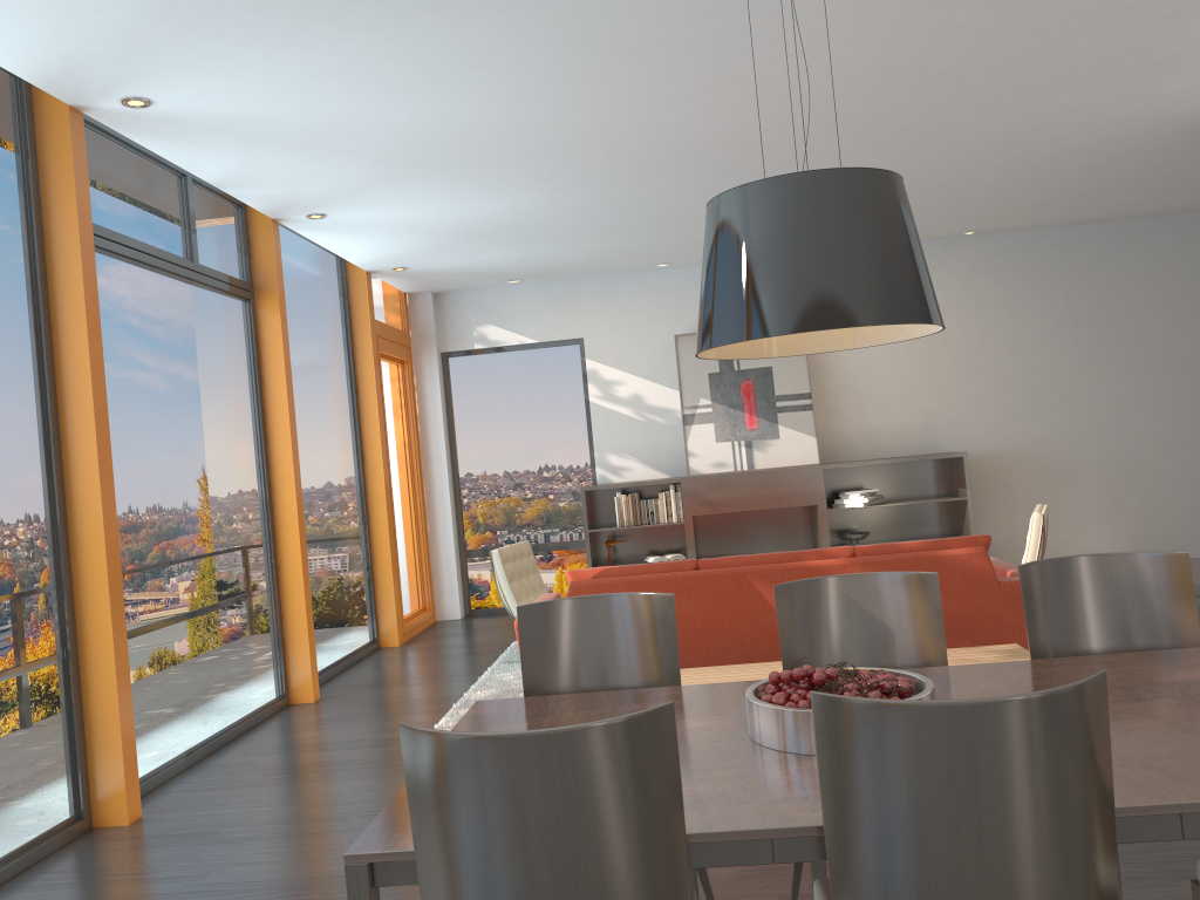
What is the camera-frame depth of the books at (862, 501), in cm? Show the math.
Opposite edges: (834, 504), (884, 499)
Actual size parallel to the image plane ~ 44.8 cm
Apparent size = sqrt((884 - 834)**2 + (504 - 499)**2) = 50 px
Focal length ~ 1040 px
Depth = focal length * actual size / apparent size = 1040 * 44.8 / 50 = 931.8 cm
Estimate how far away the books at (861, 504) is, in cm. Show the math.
Opposite edges: (832, 504), (883, 502)
Actual size parallel to the image plane ~ 45.4 cm
Apparent size = sqrt((883 - 832)**2 + (504 - 502)**2) = 51 px
Depth = focal length * actual size / apparent size = 1040 * 45.4 / 51 = 925.8 cm
